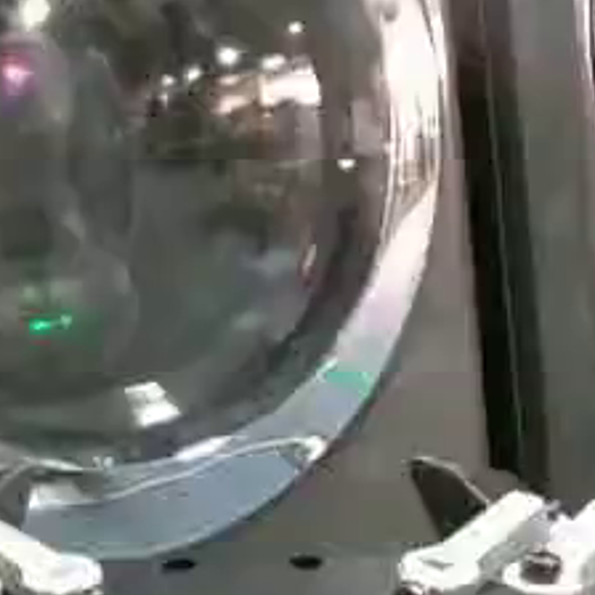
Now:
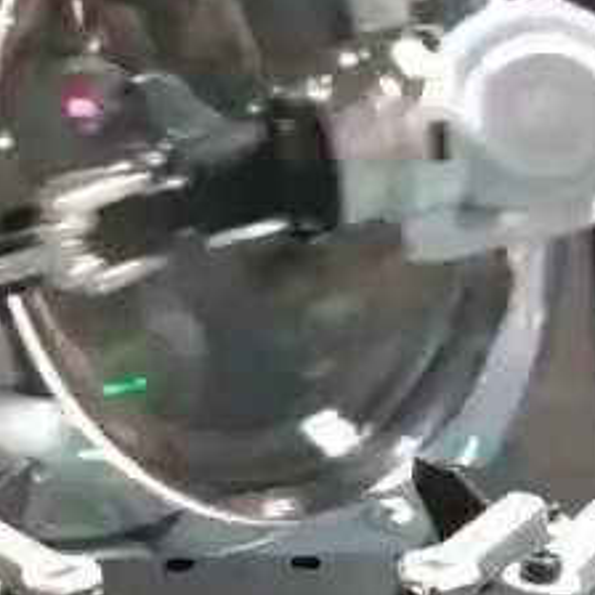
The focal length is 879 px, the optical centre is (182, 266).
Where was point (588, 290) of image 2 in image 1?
[462, 255]
